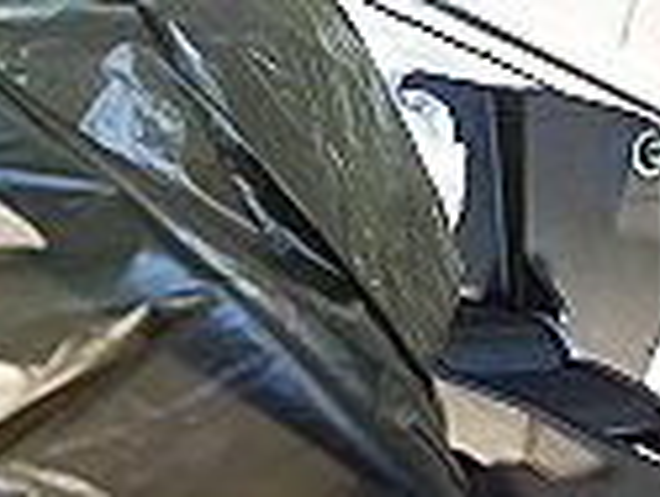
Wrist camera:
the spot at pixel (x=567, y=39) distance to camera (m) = 0.849
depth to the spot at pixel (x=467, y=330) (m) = 0.412
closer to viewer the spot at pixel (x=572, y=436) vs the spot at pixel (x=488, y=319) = spot at pixel (x=572, y=436)
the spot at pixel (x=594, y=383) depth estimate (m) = 0.358
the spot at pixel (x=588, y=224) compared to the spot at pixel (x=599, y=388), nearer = spot at pixel (x=599, y=388)
